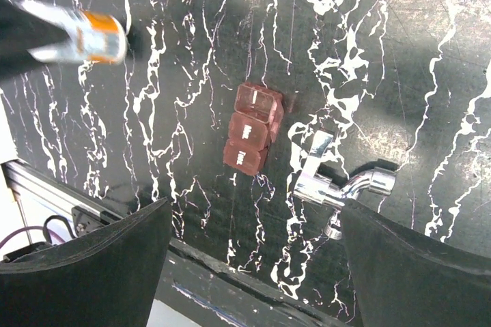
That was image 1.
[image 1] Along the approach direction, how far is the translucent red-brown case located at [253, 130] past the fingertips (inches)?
4.9
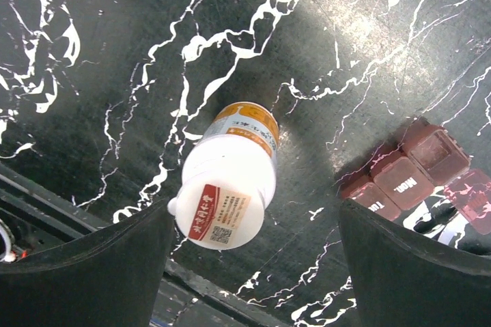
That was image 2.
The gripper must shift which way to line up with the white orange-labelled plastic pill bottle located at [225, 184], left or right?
left
